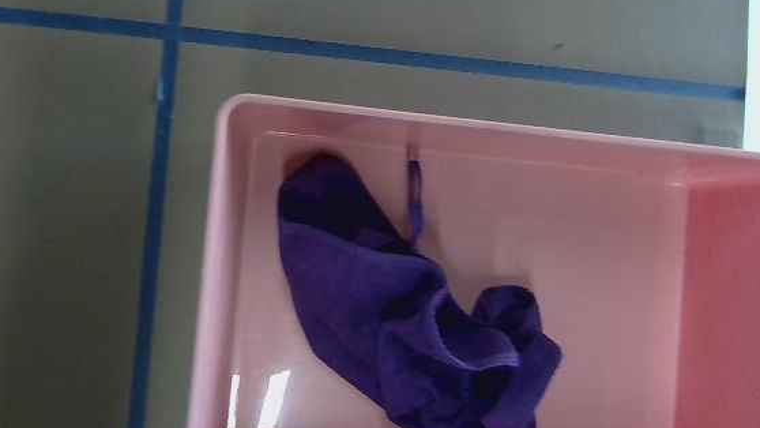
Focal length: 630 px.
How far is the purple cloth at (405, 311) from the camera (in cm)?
38.7
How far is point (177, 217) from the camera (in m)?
0.407
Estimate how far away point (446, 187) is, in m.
0.425
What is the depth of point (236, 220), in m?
0.383
